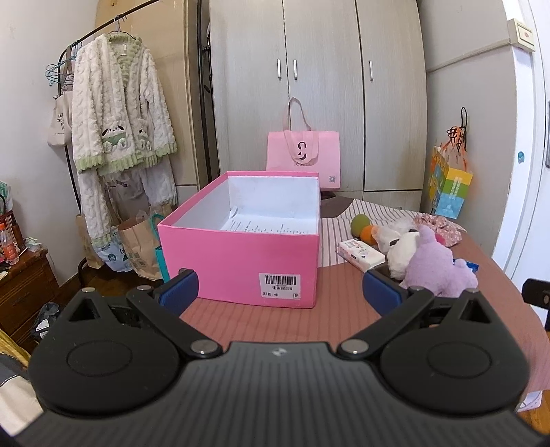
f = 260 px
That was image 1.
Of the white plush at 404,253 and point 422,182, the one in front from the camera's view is the white plush at 404,253.
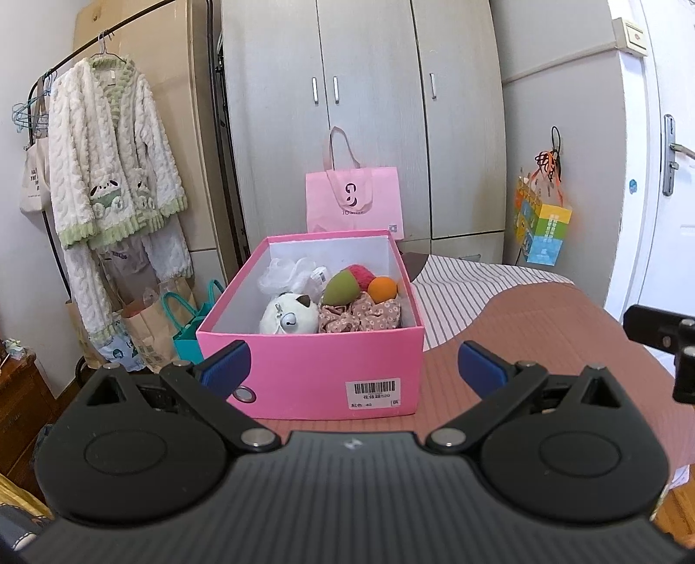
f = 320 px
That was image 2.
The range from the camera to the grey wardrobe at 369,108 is 1042mm.
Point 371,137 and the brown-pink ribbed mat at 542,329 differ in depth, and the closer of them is the brown-pink ribbed mat at 542,329.
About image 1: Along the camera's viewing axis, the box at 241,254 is 289mm out.
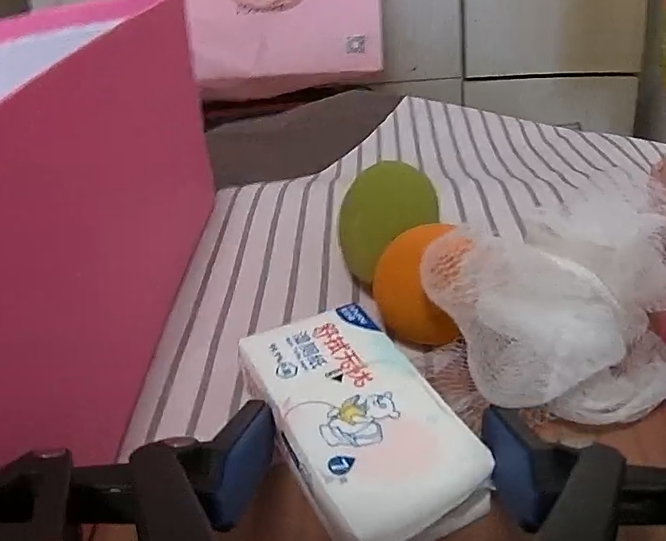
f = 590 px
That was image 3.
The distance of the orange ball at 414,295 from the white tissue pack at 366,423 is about 48mm.
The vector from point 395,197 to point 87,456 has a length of 139mm.
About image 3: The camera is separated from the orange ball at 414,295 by 179mm.
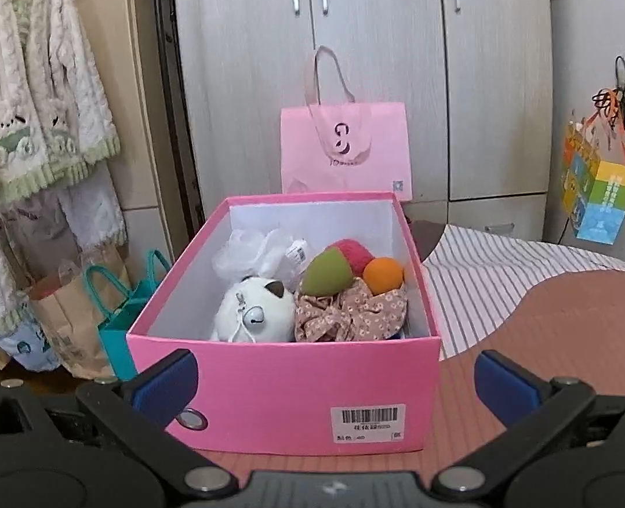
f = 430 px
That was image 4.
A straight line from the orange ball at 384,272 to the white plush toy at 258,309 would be 128mm long.
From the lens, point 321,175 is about 1026mm away.
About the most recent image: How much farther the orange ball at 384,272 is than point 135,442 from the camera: 342mm.
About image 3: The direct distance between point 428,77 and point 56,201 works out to 880mm.
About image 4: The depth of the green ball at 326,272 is 407mm.
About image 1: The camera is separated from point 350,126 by 1110mm.
